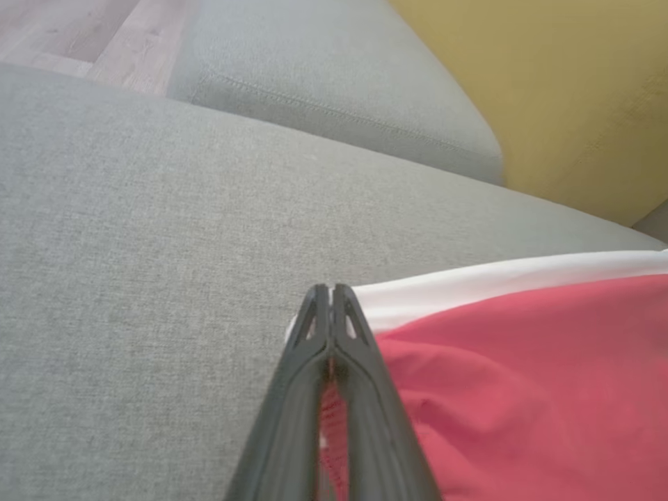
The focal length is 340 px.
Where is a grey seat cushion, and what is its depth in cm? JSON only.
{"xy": [318, 67], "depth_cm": 48.2}
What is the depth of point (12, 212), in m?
0.164
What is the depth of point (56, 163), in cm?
19.4
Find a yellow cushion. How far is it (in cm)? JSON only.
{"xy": [618, 88], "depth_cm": 49.2}
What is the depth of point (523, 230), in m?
0.330
